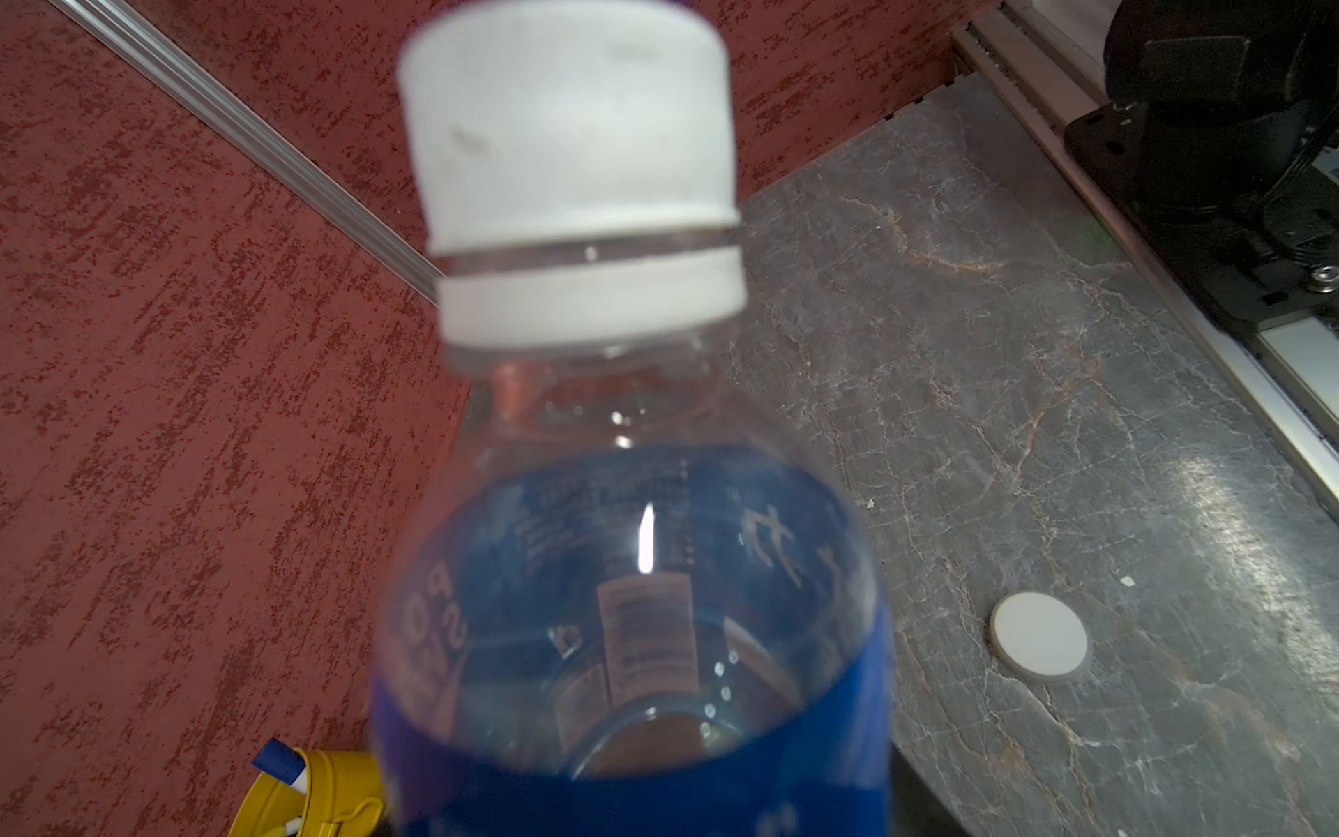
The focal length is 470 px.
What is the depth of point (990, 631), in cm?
25.1
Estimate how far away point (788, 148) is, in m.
0.60
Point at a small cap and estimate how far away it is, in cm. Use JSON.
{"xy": [1039, 637], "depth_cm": 23.4}
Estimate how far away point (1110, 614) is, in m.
0.23
